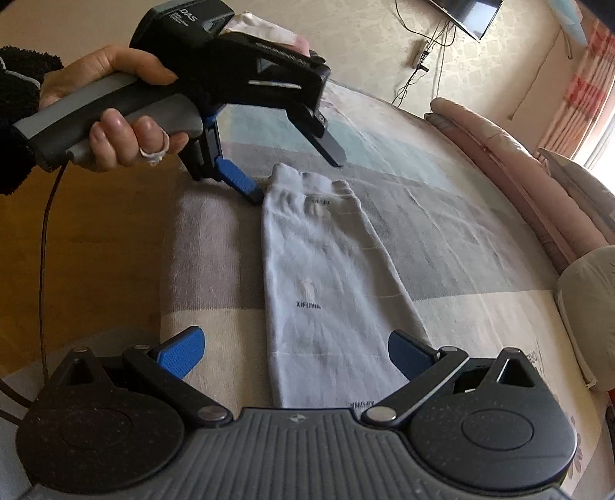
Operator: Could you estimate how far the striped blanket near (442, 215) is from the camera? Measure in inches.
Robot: 15.8
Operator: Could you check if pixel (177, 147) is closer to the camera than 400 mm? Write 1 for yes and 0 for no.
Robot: 1
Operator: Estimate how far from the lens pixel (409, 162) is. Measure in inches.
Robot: 20.1
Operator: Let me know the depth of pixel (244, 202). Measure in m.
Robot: 0.261
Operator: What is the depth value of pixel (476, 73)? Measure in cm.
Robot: 138.9
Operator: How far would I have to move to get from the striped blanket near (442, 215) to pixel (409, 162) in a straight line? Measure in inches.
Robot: 6.5
